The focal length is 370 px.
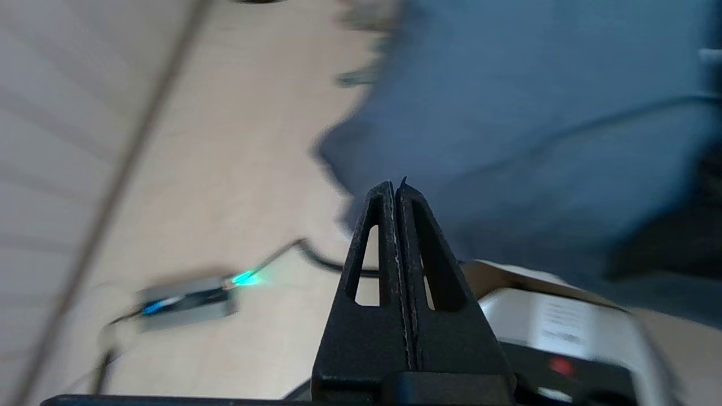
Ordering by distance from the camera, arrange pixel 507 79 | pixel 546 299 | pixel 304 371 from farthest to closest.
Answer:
pixel 304 371 > pixel 546 299 > pixel 507 79

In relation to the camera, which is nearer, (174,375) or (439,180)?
(439,180)

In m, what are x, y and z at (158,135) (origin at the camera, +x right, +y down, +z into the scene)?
(-0.640, -0.231, 1.145)

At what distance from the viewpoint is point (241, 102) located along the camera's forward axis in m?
1.151

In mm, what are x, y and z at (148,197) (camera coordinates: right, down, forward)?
(-644, -33, 1100)

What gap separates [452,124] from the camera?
1.368 ft

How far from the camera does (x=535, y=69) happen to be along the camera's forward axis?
0.414 meters

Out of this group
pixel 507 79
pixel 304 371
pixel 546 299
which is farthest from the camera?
pixel 304 371

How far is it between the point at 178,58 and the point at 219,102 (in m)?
0.210

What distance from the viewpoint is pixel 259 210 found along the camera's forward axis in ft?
3.497

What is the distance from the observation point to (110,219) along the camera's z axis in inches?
42.99

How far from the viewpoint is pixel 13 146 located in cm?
78.7

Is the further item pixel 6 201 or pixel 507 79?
pixel 6 201

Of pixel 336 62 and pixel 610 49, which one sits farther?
pixel 336 62

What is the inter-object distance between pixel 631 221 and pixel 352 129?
34.4 cm

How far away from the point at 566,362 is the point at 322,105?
0.910 meters

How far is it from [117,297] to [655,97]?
4.150ft

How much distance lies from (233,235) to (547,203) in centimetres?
86.4

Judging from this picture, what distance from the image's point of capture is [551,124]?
15.90 inches

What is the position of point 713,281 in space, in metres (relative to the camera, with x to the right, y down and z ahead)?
(0.387, 0.080, 0.396)

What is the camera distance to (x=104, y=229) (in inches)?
42.68

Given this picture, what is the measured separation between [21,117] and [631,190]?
44.12 inches

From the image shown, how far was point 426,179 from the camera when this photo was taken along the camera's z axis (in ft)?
1.437
